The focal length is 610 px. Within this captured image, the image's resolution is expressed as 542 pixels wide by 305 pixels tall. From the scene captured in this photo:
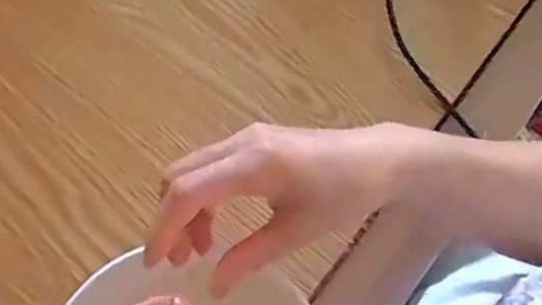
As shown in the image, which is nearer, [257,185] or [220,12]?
[257,185]

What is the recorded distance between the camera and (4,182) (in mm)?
491

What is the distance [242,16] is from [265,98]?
0.075 m

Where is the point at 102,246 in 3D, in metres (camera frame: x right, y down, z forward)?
(-0.130, 0.072, 0.481)

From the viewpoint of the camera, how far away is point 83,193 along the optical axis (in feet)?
1.598

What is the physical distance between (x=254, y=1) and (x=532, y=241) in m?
0.289

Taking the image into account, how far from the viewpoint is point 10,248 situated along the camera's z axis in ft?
1.589

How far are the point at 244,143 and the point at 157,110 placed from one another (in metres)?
0.220

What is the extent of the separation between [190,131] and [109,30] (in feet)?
0.362

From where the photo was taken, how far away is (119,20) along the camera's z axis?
1.675 feet

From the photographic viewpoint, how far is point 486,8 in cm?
51.9

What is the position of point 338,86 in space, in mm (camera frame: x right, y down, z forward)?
(56, -55, 501)

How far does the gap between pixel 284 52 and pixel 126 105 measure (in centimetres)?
13.8

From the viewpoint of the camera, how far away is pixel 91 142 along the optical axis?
19.42 inches

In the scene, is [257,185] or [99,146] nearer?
[257,185]

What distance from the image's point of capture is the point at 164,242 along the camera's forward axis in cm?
29.5

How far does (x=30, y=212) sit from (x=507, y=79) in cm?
42.4

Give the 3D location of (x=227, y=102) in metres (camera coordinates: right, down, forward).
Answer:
(-0.036, -0.042, 0.504)

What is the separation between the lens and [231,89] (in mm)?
507

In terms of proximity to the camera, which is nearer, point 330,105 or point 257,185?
point 257,185

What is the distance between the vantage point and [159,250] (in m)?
0.296
